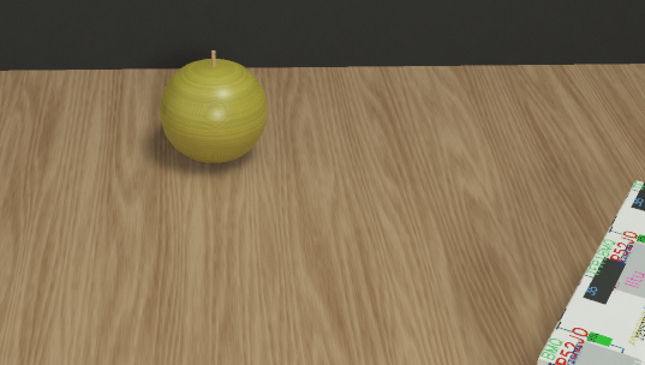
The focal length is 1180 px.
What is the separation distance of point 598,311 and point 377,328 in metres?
0.130

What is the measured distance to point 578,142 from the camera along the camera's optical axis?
800 millimetres

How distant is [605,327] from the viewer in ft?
1.728

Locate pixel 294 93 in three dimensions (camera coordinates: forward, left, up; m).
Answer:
(0.844, 0.020, 0.064)

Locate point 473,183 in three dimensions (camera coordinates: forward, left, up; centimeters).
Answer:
(75.0, -9.6, 0.0)

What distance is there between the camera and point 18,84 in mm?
838

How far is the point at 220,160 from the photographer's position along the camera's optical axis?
741 mm

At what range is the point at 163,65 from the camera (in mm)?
867

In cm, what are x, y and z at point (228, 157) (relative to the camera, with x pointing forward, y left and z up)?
(73.9, 5.9, 1.5)

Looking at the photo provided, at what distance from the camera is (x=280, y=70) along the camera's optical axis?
2.867 ft

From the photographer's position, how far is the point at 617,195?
0.745 metres

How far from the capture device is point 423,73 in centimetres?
87.8

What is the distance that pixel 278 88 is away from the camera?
84.9 cm
